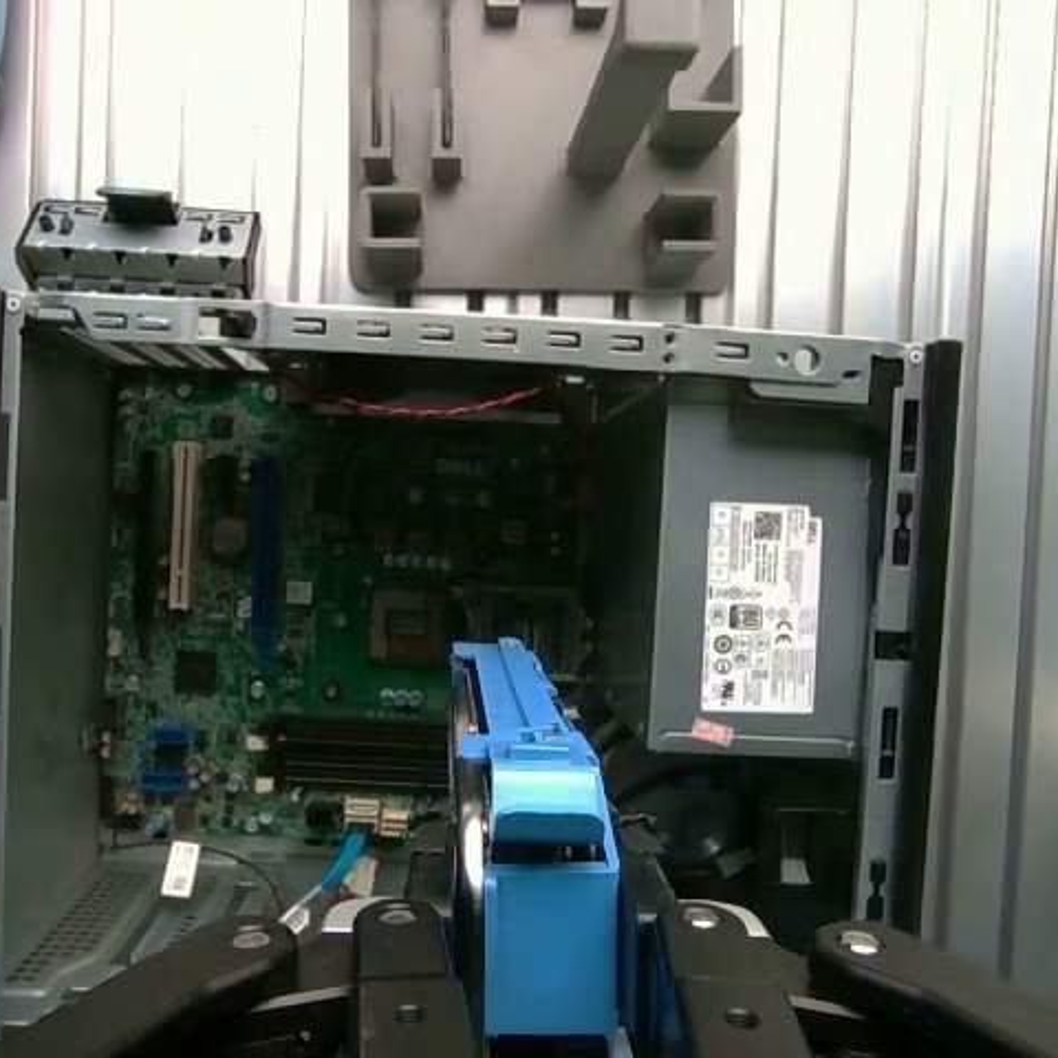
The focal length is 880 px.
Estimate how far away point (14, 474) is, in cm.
30.4
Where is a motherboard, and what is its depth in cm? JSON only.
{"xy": [309, 549], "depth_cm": 45.8}
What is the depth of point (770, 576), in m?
0.322
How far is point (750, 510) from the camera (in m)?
0.321
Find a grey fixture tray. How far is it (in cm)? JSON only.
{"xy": [543, 142], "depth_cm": 46.6}
